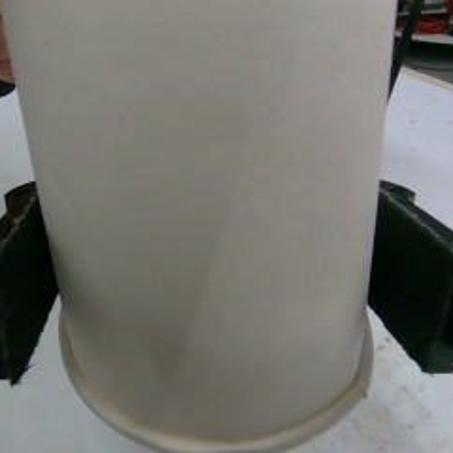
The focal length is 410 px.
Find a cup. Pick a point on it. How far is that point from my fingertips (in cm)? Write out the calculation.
Where the fingertips would meet: at (203, 250), depth: about 11.2 cm
Cup: at (206, 170), depth: about 6.3 cm
Forward = object depth - fingertip depth = 6.3 - 11.2 = -4.9 cm
Right of the fingertips: about -0.3 cm
Down from the fingertips: about -1.5 cm
Distance = sqrt(forward^2 + right^2 + down^2) = sqrt((-4.9)^2 + (-0.3)^2 + (-1.5)^2) = 5.1 cm
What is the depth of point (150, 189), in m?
0.066
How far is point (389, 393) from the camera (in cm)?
17.6
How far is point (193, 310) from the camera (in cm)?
7.4
